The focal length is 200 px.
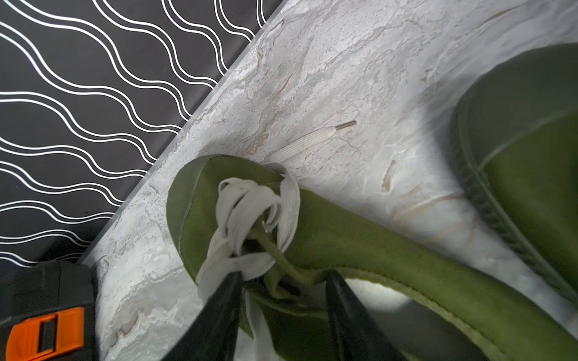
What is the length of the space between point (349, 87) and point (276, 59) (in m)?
0.093

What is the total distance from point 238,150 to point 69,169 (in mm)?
211

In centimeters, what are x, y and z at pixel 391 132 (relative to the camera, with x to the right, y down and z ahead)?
(8.1, -2.8, 15.3)

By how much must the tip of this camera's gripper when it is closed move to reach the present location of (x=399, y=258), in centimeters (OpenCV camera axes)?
(5.5, -1.1, 0.2)

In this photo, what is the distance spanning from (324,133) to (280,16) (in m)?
0.163

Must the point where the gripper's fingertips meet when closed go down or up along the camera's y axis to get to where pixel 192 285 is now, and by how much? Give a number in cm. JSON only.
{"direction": "down", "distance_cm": 5.0}

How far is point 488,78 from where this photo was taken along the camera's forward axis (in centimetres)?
10.6

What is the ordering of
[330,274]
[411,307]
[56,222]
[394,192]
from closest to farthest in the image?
[330,274]
[411,307]
[394,192]
[56,222]

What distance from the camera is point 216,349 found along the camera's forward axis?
0.066 m

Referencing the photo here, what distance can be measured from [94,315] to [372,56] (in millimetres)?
388

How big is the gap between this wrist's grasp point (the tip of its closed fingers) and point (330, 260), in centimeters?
2.6

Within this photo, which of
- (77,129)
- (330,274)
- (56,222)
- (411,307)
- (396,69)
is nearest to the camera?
(330,274)

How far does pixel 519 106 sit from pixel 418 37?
100mm

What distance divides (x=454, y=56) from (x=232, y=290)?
8.01 inches

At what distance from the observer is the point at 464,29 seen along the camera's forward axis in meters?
0.150

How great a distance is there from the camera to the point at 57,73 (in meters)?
0.189

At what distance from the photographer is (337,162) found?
164 mm

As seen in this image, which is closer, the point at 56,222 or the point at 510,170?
the point at 510,170

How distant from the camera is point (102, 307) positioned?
0.233m

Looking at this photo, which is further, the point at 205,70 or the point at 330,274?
the point at 205,70

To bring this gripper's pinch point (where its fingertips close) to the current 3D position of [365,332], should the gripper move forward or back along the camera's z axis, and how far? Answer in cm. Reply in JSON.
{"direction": "back", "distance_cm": 3.4}

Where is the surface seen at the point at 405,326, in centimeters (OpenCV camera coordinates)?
(7.0, 8.4, 11.7)

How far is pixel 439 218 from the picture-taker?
128 mm

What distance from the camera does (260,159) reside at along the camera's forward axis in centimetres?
19.6

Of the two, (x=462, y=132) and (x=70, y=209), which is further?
(x=70, y=209)

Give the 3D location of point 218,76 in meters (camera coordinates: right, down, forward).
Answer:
(-0.093, -0.123, 0.282)

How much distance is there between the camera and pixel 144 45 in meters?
0.215
